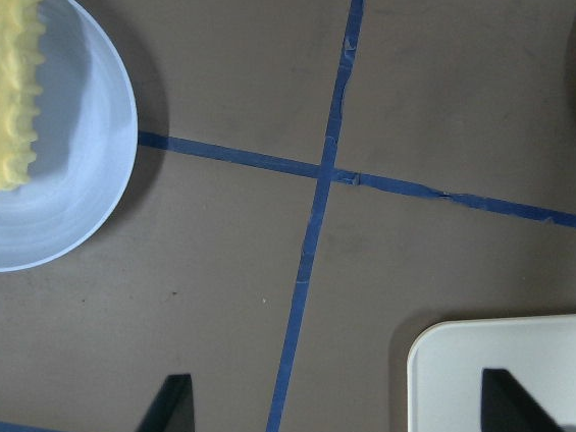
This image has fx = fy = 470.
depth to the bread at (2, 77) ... 28.4 centimetres
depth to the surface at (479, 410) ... 37.7 centimetres
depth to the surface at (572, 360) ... 37.1 centimetres
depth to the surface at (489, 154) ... 34.9 centimetres
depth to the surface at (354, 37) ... 33.4 centimetres
